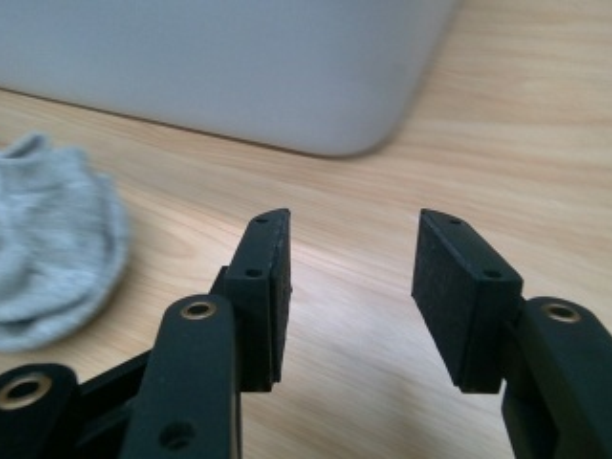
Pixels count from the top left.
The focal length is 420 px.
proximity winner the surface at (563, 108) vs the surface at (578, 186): the surface at (578, 186)
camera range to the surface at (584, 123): 7.2in
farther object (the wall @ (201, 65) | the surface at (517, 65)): the surface at (517, 65)
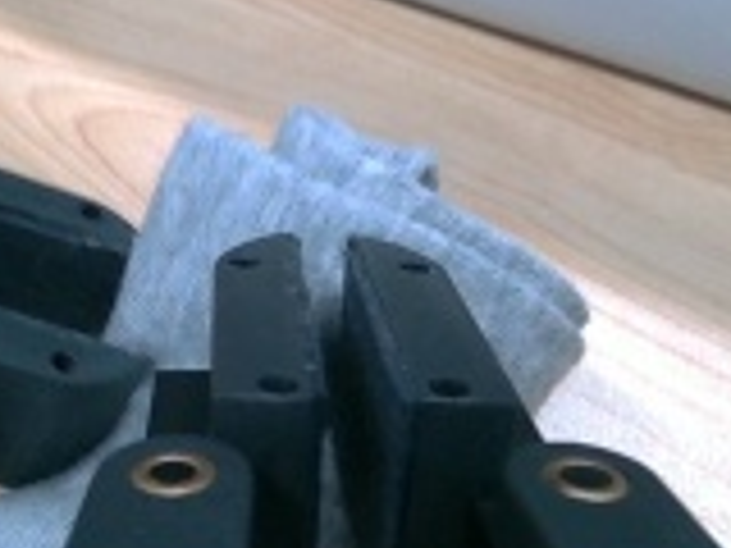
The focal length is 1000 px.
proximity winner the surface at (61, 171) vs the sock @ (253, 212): the sock @ (253, 212)
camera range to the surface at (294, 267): 3.6in
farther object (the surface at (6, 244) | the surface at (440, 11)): the surface at (440, 11)
